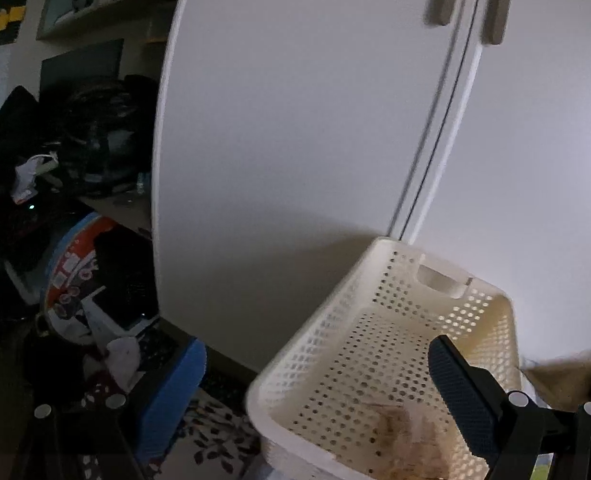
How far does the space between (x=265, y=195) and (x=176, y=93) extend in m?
0.245

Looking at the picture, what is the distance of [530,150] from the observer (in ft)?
0.867

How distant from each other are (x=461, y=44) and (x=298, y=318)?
0.489 metres

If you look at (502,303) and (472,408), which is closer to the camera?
(472,408)

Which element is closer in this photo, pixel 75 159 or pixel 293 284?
pixel 293 284

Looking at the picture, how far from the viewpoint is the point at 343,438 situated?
0.757 feet

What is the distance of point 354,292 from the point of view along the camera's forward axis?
315 millimetres

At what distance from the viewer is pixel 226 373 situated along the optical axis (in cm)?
67.6

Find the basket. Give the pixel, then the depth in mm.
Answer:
[308, 342], 222 mm

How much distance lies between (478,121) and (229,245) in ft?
1.400

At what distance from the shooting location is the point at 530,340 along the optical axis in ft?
1.126

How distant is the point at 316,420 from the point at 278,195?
0.306m

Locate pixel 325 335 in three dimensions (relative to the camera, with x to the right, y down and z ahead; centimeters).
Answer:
(2.7, 8.8, 26.1)

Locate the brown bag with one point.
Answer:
(572, 373)

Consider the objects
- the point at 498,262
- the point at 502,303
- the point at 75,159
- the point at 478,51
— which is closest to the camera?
the point at 478,51

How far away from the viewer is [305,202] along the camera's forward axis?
419 mm

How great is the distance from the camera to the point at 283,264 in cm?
47.6

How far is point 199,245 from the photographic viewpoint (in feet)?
1.766

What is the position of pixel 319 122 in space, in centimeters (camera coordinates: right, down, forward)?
(3.0, -15.5, 36.6)
